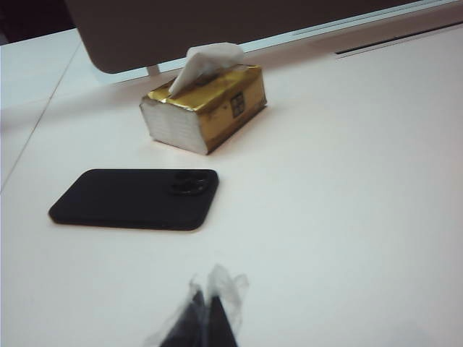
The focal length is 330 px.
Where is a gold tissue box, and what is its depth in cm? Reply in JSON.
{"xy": [206, 109], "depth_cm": 36.3}
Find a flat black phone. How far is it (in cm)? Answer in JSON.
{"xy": [137, 199], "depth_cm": 32.1}
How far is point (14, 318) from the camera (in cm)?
24.4
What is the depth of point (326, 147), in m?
0.36
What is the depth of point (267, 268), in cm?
24.5
